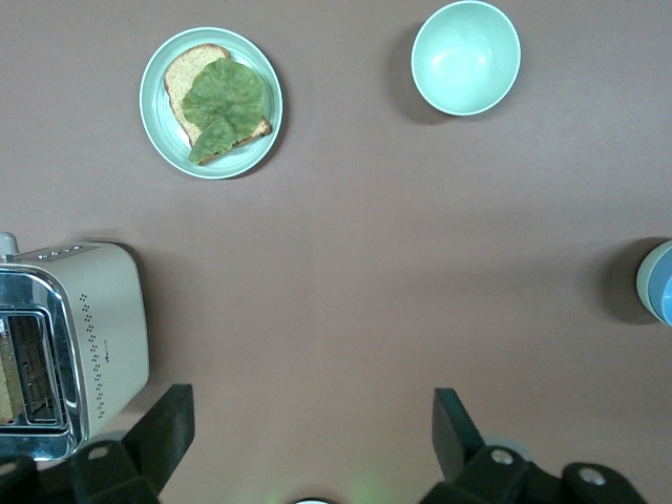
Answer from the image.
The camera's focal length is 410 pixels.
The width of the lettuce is 4.3 in.
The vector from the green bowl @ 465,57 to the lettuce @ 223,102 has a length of 13.1 in.
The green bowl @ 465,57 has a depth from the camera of 21.5 in.
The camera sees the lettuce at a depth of 21.7 in.
